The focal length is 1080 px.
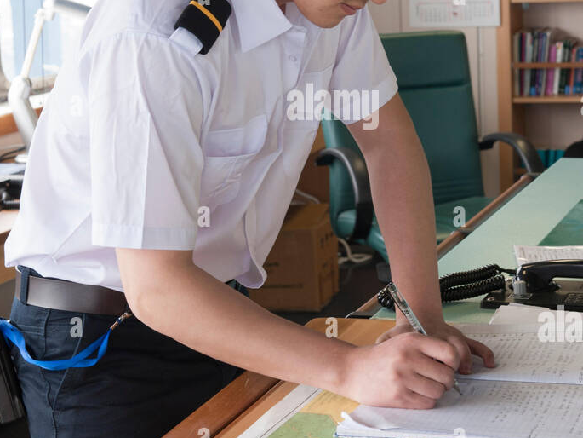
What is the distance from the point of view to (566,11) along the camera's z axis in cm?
607

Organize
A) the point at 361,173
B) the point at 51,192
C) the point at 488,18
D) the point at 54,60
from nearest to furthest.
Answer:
the point at 51,192
the point at 361,173
the point at 54,60
the point at 488,18

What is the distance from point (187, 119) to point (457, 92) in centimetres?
294

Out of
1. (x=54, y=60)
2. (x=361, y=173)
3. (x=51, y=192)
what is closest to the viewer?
(x=51, y=192)

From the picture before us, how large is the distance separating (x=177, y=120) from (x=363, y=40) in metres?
0.52

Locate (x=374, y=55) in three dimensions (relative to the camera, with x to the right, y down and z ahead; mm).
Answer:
(124, -245, 1615)

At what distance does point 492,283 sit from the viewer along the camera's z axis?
5.73 feet

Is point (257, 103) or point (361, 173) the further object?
point (361, 173)

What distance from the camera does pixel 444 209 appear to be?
382cm

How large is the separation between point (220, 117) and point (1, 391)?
534 millimetres

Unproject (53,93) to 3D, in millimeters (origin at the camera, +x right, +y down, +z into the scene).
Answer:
(-294, -155, 1345)

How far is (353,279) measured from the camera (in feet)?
16.3

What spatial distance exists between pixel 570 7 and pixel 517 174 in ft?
3.31

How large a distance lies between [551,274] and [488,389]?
0.47 meters

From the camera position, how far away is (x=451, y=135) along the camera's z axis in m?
4.03

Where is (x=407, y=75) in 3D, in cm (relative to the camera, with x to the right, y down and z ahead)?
(43, -53, 395)

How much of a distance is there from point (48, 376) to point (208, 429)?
332mm

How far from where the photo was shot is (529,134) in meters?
6.35

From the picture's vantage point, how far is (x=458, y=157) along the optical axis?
13.2 ft

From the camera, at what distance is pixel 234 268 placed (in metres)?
1.48

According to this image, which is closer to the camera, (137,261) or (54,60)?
(137,261)

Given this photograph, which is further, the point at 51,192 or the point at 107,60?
the point at 51,192

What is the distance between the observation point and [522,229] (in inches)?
86.9
